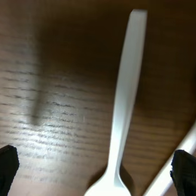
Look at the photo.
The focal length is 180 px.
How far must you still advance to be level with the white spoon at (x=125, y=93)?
Approx. 26 millimeters.
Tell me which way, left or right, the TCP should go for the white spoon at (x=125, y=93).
Right.
